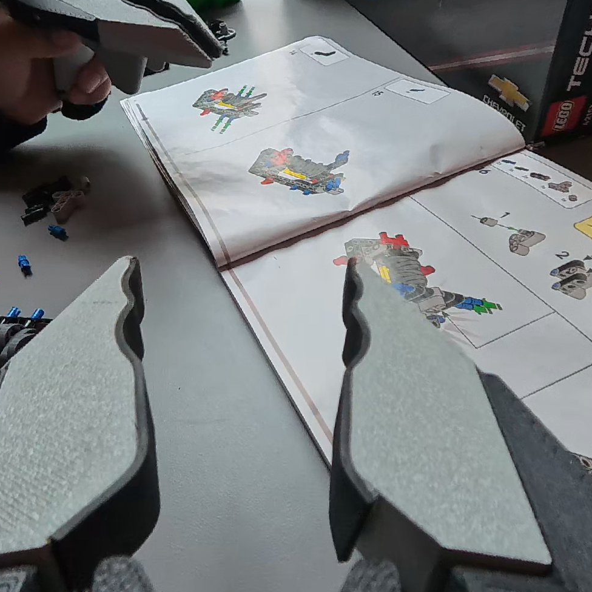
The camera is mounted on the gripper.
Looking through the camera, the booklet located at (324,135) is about 34 cm away.
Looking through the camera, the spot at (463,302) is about 22 cm away.
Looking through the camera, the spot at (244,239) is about 26 cm away.
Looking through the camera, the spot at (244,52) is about 47 cm away.
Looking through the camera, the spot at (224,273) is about 25 cm away.
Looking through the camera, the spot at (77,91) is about 33 cm away.
